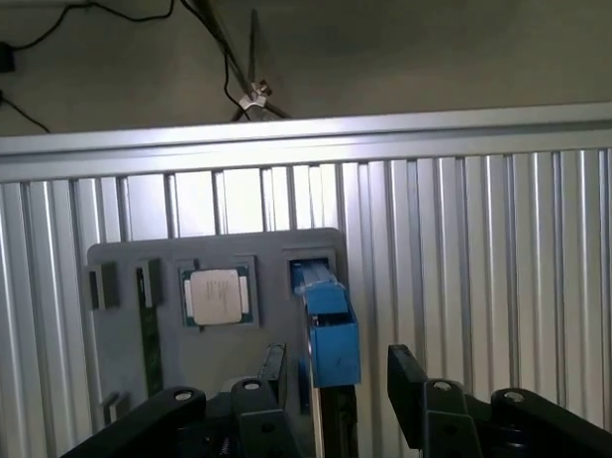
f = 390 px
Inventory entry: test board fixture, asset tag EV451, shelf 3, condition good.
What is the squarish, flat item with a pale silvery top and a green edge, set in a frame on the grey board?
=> It looks like a computer processor chip.
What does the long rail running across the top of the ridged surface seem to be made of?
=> Shiny metal, probably aluminium
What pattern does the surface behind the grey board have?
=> Straight parallel ridges and grooves
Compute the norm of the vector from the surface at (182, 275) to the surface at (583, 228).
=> Roughly 33.2 cm in a straight line.
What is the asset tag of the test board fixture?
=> EV451
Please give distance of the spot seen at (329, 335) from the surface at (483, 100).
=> Looks like 118.1 cm.
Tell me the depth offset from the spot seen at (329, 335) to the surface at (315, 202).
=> The surface at (315, 202) is 15.9 cm farther back.
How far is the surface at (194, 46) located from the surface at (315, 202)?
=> ~102.1 cm
